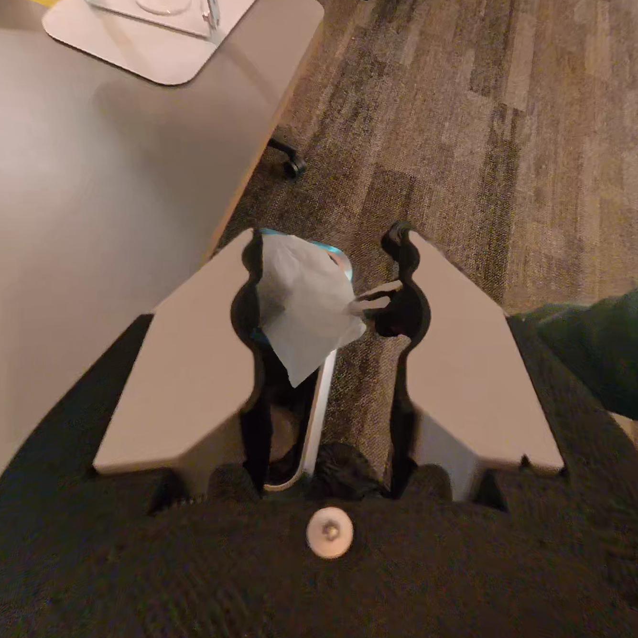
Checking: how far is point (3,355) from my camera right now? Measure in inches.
11.9 inches
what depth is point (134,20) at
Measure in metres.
0.396 metres
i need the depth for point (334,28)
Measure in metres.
1.366 metres
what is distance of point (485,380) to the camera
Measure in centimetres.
7.7 centimetres
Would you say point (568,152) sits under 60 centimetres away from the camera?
nope
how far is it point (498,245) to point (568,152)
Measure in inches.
22.6 inches
